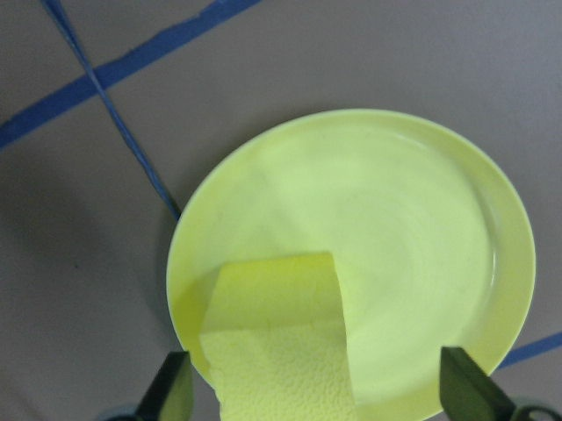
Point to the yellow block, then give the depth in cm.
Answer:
(281, 337), 17.1 cm

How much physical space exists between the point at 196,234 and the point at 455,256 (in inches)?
5.59

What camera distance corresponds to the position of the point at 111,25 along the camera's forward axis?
19.2 cm

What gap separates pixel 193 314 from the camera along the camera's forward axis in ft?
0.74

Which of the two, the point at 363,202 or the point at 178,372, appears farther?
the point at 363,202

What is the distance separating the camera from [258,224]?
21.8 centimetres

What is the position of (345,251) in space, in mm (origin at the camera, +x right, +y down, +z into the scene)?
(34, 23, 224)

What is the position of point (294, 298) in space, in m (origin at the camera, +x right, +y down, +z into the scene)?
(0.005, 0.041, 0.188)

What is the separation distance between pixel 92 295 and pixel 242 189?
11.6cm

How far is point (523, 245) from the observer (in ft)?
0.70

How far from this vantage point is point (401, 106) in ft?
0.67

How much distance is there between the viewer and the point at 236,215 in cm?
21.6

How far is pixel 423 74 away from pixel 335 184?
0.07 metres

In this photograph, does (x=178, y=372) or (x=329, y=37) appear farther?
(x=329, y=37)

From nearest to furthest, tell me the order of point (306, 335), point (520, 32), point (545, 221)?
1. point (306, 335)
2. point (520, 32)
3. point (545, 221)

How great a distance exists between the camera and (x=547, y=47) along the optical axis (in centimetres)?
19.5

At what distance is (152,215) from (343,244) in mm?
106

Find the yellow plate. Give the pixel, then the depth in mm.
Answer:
[457,238], 221 mm

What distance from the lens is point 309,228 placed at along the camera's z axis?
219mm
